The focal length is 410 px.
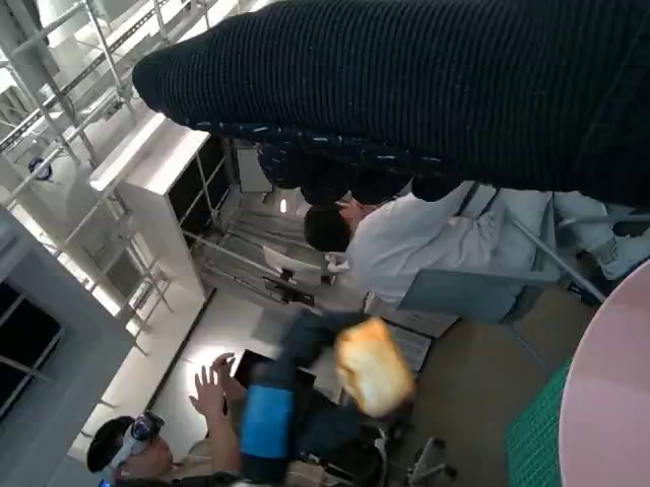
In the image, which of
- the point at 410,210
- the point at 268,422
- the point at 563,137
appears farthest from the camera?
the point at 410,210

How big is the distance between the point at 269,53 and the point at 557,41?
0.176 feet

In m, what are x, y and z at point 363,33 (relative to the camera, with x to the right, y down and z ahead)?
(0.008, -0.041, 0.080)

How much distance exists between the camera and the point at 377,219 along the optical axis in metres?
1.112

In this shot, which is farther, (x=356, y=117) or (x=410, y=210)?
(x=410, y=210)

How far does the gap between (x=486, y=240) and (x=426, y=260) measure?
16.5 cm

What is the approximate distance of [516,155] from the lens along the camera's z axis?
0.257 feet

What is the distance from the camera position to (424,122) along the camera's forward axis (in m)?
0.081

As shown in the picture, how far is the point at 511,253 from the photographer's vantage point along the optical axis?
1.067 m

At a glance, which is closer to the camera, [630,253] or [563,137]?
[563,137]

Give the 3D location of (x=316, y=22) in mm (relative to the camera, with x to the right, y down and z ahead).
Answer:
(-2, -45, 83)

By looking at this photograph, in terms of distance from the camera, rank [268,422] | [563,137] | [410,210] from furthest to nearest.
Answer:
[410,210]
[268,422]
[563,137]

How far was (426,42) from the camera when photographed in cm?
7.7

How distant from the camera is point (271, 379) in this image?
0.985 ft

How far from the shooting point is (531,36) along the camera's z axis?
70mm

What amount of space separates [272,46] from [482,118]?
45 millimetres

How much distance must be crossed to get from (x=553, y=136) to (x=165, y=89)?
0.269ft

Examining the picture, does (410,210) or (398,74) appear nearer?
(398,74)

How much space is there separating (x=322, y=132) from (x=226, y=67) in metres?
0.025

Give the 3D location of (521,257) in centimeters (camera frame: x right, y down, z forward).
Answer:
(51.5, 3.9, 106.1)

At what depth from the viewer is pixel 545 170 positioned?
0.079m

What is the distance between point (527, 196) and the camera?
1.002 metres
